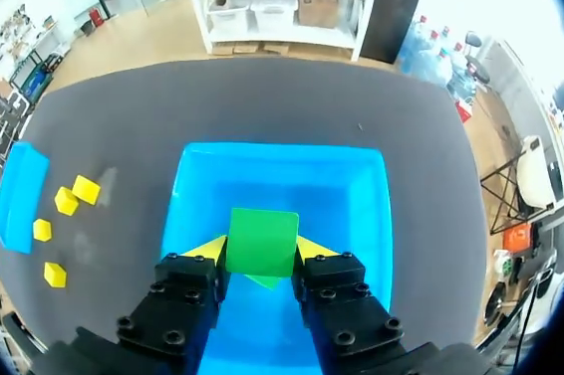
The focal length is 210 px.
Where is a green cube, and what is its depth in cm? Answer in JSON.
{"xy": [262, 242], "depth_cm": 10.1}
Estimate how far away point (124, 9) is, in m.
2.137
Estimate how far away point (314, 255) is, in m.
0.094
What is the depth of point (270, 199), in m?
0.212
